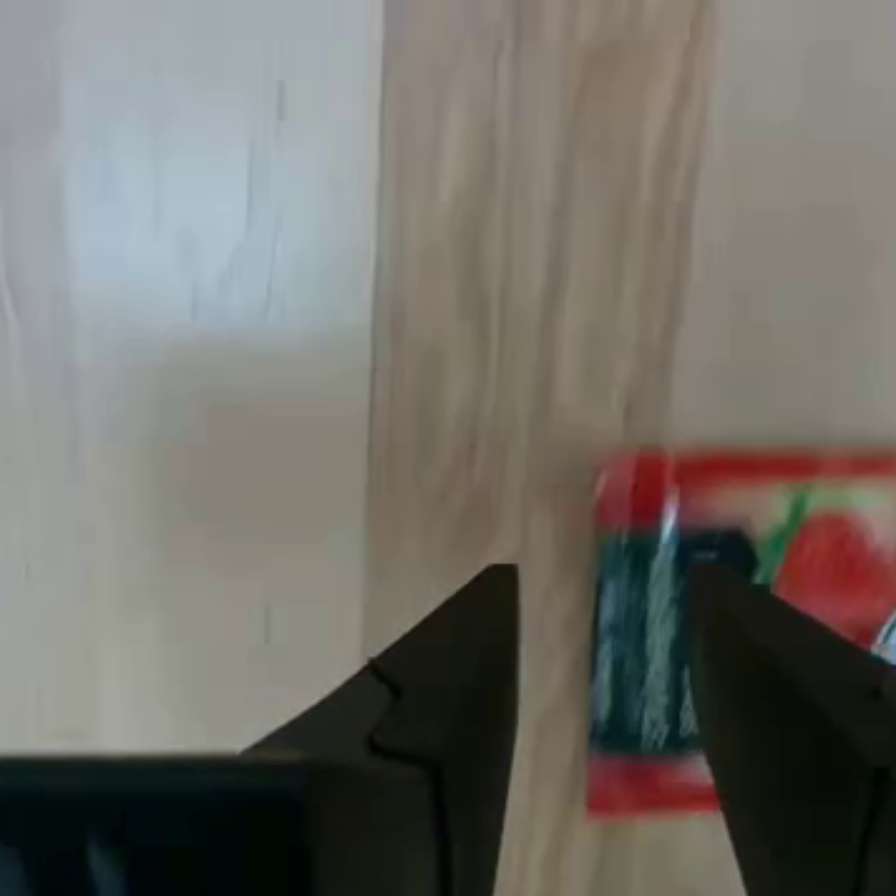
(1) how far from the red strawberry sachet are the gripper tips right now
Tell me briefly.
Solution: Approximately 56mm.
